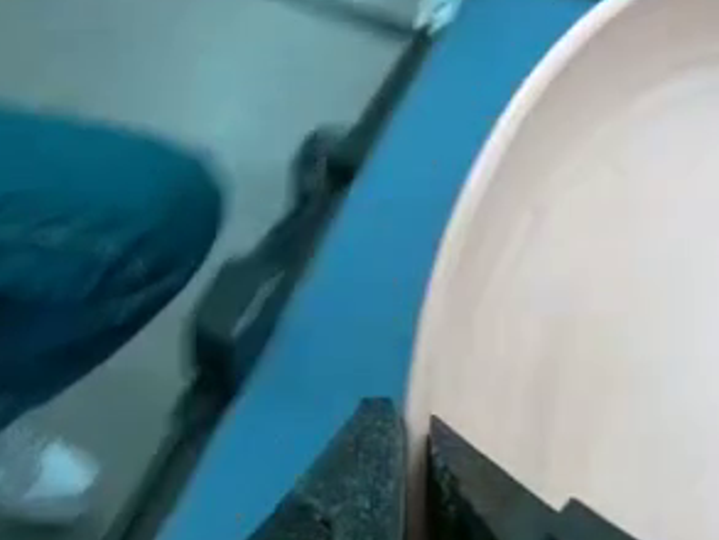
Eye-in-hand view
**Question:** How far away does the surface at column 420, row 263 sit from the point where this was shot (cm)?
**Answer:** The depth is 43.0 centimeters.

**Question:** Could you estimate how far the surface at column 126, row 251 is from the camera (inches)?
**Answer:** Around 25.0 inches.

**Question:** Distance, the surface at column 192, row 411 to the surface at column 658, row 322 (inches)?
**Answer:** The distance is about 9.8 inches.

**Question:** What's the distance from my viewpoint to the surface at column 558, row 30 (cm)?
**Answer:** I'd say 58.7 centimeters.

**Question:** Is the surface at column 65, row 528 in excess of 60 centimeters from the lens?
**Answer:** yes

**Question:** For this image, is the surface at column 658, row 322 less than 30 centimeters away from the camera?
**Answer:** yes

